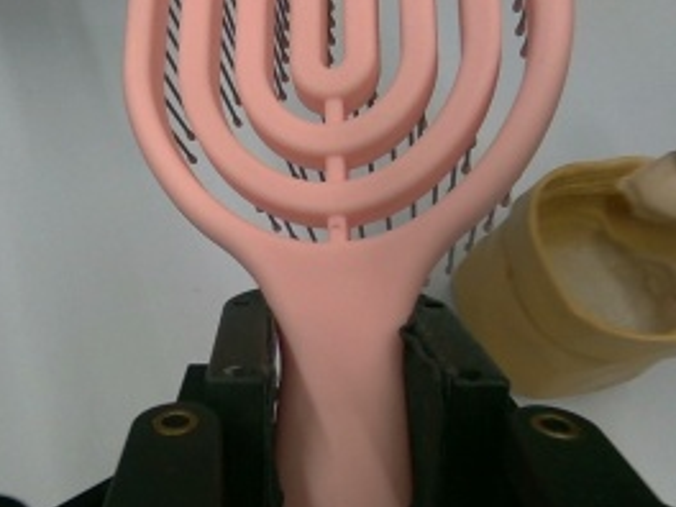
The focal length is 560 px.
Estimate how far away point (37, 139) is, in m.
0.260
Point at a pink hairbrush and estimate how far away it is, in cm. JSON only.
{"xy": [339, 275], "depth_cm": 7.6}
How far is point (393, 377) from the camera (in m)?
0.075
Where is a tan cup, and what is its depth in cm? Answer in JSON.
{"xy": [597, 290], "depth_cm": 22.7}
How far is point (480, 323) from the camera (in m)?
0.210
